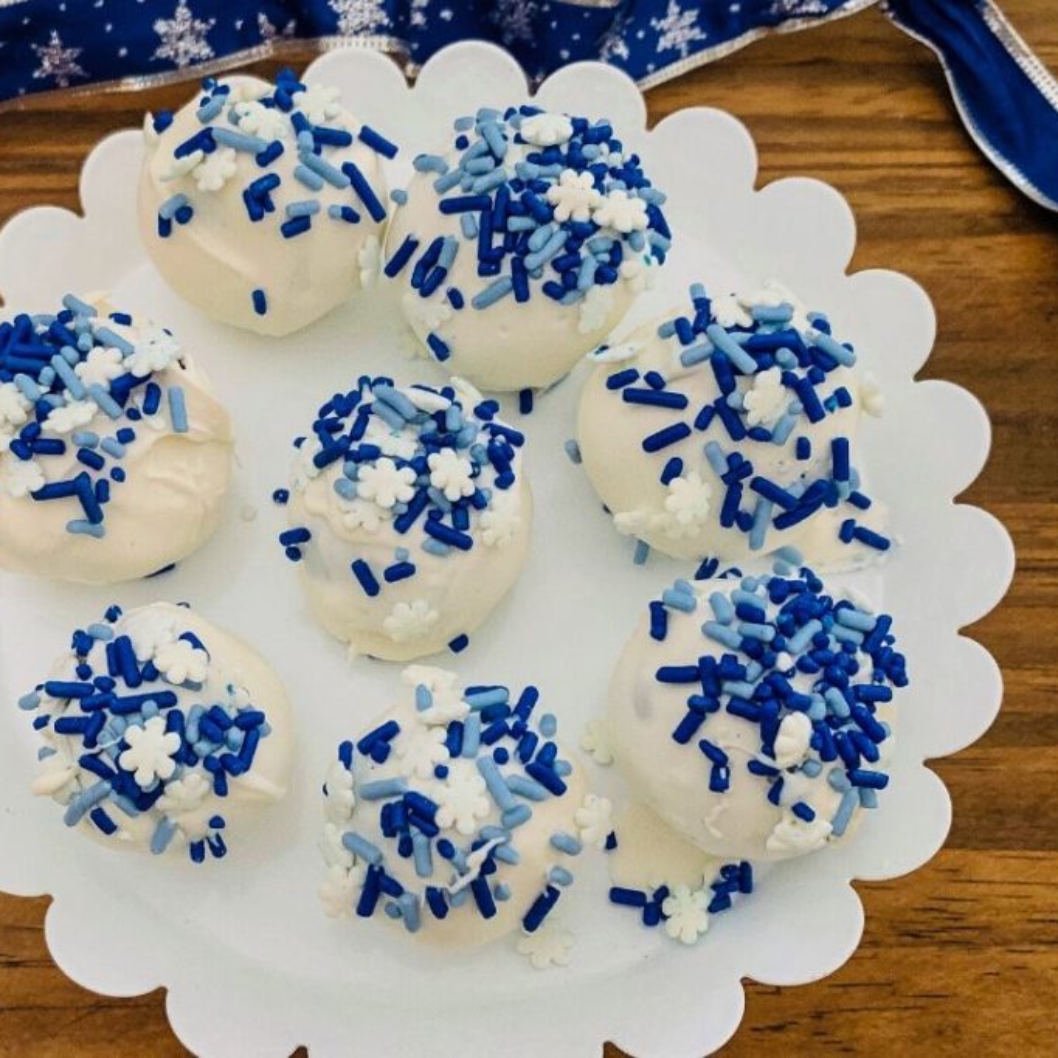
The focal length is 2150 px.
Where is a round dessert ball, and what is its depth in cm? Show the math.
Location: (732, 435)
Endpoints: (587, 383), (885, 514)
Apparent size = √((885 - 587)² + (514 - 383)²) = 326 px
Real size ≈ 4.5 cm
Depth = focal length × real size / apparent size = 2150 × 4.5 / 326 = 29.7 cm
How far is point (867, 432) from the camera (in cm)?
31.1
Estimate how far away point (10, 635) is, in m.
0.31
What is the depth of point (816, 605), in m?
0.29
